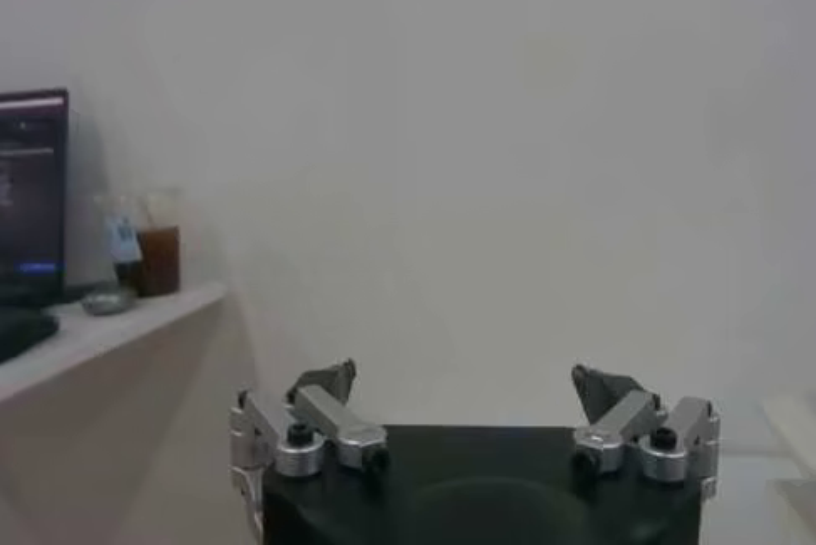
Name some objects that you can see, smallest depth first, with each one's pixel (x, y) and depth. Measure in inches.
small bottle: [124, 249]; 24.7 in
cup of brown liquid: [144, 232]; 25.1 in

